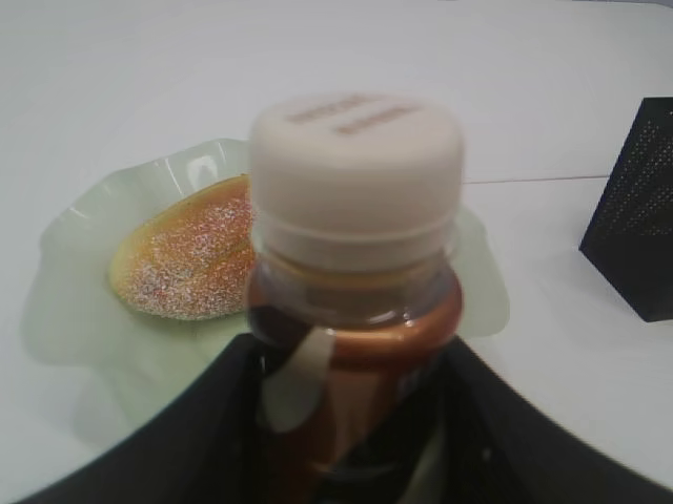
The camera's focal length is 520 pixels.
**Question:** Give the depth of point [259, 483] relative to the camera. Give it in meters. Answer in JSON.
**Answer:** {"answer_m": 0.113}

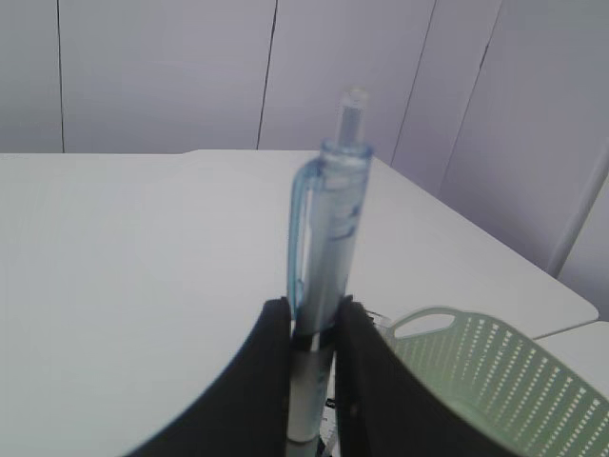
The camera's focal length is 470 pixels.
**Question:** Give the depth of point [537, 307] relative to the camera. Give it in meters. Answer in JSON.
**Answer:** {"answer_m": 0.620}

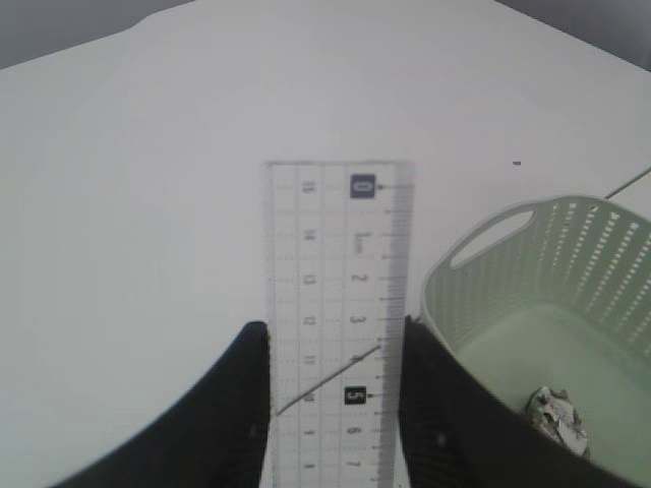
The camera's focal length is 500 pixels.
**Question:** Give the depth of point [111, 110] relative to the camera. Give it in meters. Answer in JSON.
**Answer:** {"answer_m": 0.552}

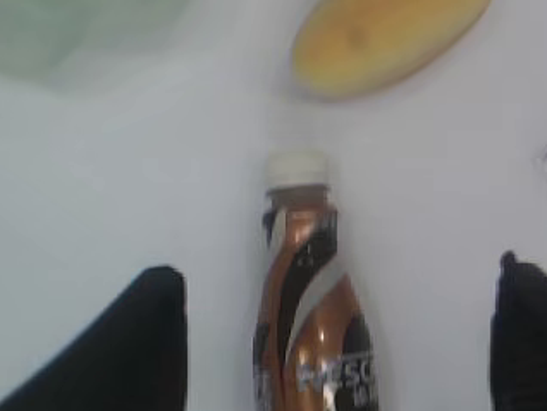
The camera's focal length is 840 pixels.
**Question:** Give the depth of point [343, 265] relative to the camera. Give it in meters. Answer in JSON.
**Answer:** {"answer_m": 0.411}

